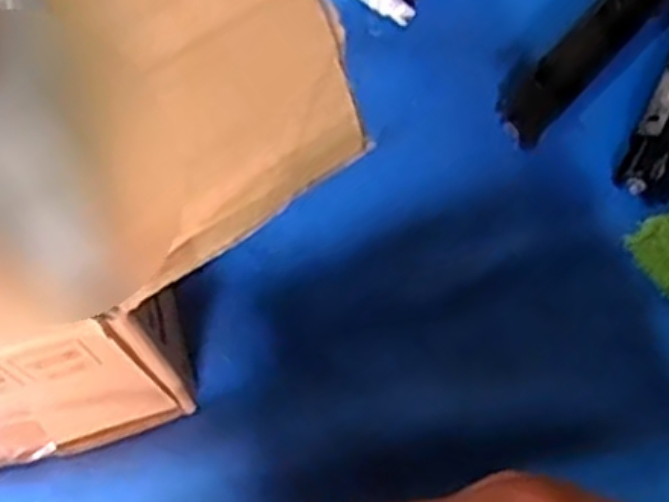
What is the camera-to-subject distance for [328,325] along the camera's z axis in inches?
14.40

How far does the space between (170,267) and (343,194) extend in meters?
0.137

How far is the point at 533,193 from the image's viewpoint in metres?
0.378

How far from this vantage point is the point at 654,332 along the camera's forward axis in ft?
1.157

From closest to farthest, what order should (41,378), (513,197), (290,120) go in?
1. (290,120)
2. (41,378)
3. (513,197)

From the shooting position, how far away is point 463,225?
0.377 meters

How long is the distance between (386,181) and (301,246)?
0.139 ft

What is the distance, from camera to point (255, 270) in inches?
14.90

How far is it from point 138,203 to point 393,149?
14.8cm

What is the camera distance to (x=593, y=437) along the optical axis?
34.0 cm

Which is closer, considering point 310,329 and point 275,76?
point 275,76

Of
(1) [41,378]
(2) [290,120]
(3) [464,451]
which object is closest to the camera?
(2) [290,120]

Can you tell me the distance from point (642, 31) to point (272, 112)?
204 millimetres

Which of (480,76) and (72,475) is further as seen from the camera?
(480,76)

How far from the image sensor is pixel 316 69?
0.266m

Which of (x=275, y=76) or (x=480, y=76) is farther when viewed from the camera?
(x=480, y=76)

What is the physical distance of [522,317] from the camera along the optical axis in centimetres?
35.9

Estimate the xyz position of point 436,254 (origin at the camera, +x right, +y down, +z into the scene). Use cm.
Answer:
(3.8, 0.1, 37.4)

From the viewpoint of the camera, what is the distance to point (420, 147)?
1.298ft

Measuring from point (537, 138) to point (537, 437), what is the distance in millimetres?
116

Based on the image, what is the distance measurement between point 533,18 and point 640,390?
0.520 feet

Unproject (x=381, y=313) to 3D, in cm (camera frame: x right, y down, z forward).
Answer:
(1.7, 2.3, 36.6)

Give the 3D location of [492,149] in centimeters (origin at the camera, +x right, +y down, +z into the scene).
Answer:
(6.1, -3.9, 38.8)
